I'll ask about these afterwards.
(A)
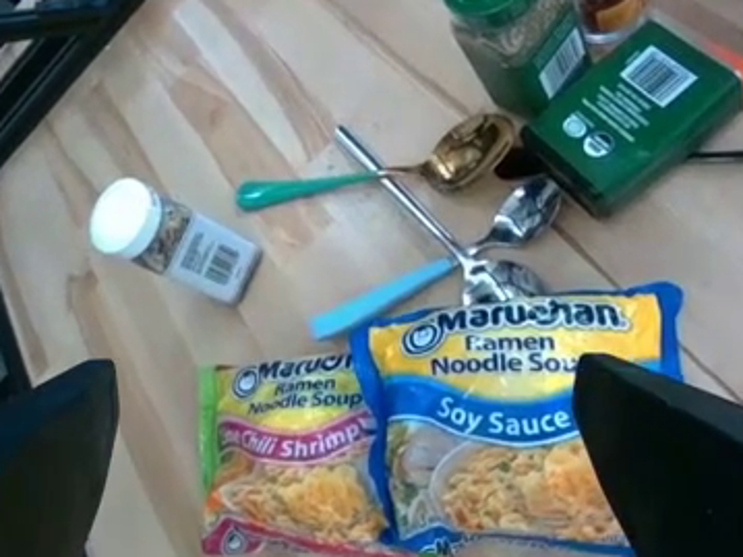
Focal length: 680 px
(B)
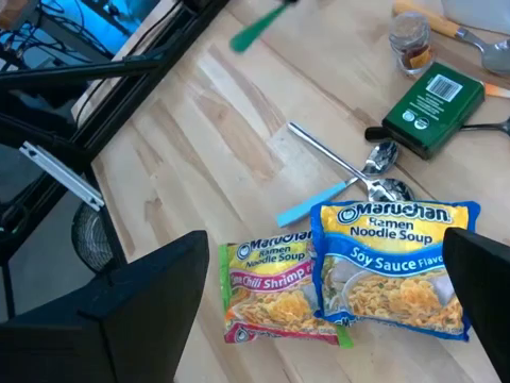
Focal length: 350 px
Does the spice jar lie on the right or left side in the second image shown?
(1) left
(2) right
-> (2)
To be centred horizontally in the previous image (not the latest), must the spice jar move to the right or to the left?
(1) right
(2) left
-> (1)
